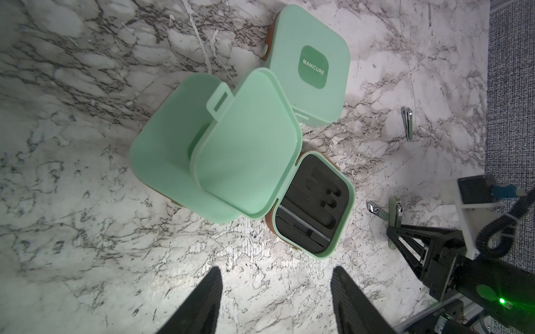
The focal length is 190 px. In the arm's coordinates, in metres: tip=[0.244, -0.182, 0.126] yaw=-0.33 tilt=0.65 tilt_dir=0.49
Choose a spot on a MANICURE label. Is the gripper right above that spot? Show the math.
MANICURE label: pixel (309, 63)
Where the gripper would land: (222, 220)
Error right in the picture ≈ 0.092 m
Error up in the picture ≈ 0.161 m
Picture right, in the arm's axes = (cos(yaw), sin(yaw)) = (cos(-0.33), sin(-0.33)) = (0.946, -0.324)
Picture up, in the arm's axes = (-sin(yaw), cos(yaw)) = (0.324, 0.946)
Move = error right × picture right + error up × picture up = 0.092 × (0.946, -0.324) + 0.161 × (0.324, 0.946) = (0.139, 0.122) m
Goal = tip + move = (0.244, -0.182) + (0.139, 0.122) = (0.383, -0.060) m
Distance to move = √(0.139² + 0.122²) = 0.185 m
Lined up (within 0.02 m)? 0.185 ≥ 0.02, so no
